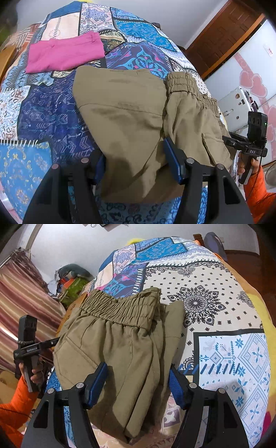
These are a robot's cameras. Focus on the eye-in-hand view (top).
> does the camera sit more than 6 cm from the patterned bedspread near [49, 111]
yep
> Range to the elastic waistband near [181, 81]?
15.7 cm
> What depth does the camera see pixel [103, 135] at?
10.2 cm
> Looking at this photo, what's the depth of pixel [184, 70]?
35.7 cm
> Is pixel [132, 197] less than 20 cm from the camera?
yep
